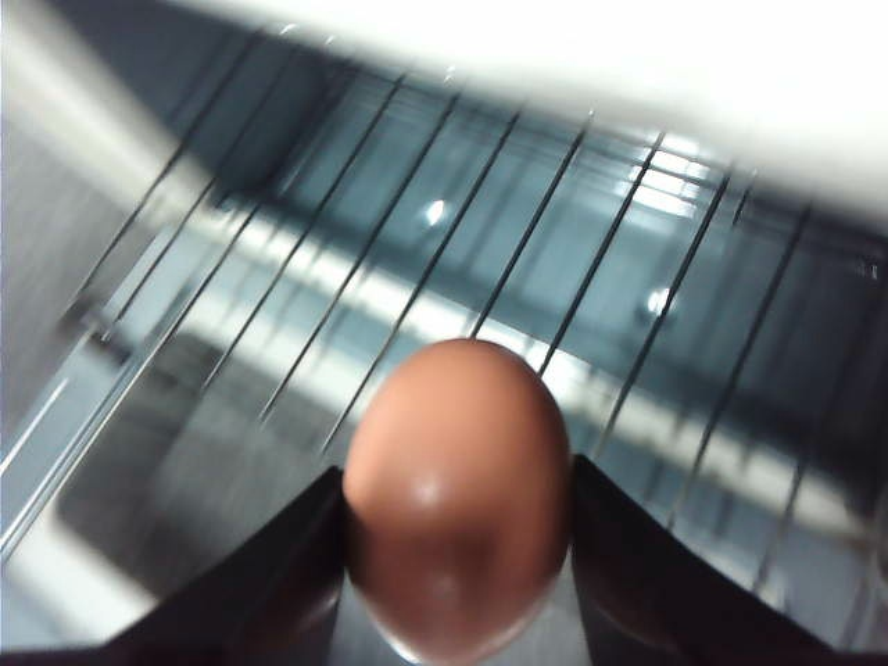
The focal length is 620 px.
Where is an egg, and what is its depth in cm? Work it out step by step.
Position in the image: (458, 479)
Endpoints: (347, 502), (569, 502)
Size in the image = 569 - 347 = 222 px
True size ≈ 3.6 cm
Depth = focal length * true size / size in the image = 620 * 3.6 / 222 = 10.1 cm
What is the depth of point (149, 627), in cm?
7.0
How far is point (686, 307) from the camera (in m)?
0.23
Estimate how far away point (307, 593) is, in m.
0.09
